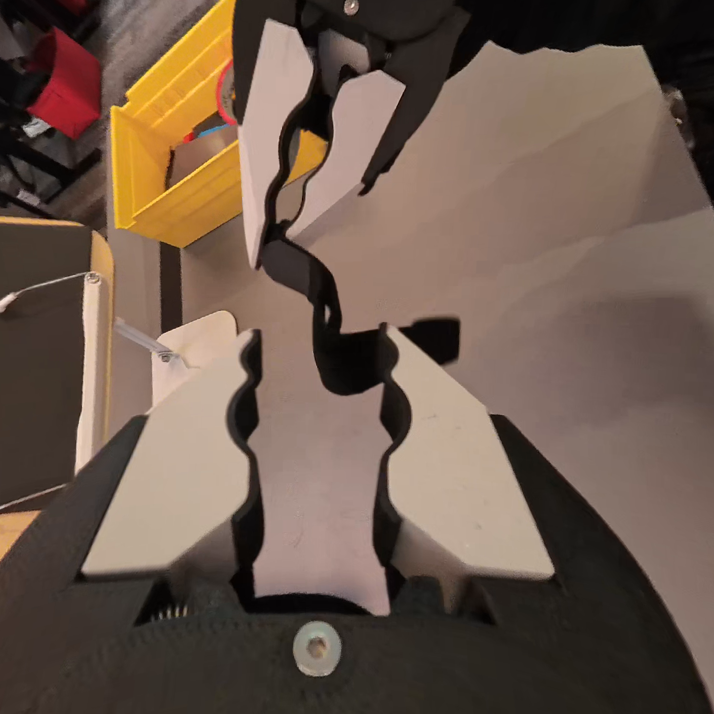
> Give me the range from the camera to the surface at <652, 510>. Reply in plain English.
Maybe 30.7 centimeters.
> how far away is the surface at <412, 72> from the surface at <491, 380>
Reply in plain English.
Looks like 26.2 centimeters.
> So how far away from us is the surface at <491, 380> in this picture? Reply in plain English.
Its depth is about 37.2 centimeters.
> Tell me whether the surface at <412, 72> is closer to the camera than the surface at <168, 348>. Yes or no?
Yes.
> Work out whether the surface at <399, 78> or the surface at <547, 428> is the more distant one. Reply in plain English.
The surface at <547, 428> lies farther out.
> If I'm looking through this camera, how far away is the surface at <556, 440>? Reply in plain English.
Somewhere near 34.1 centimeters.
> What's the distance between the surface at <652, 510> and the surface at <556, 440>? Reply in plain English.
Roughly 7.5 centimeters.
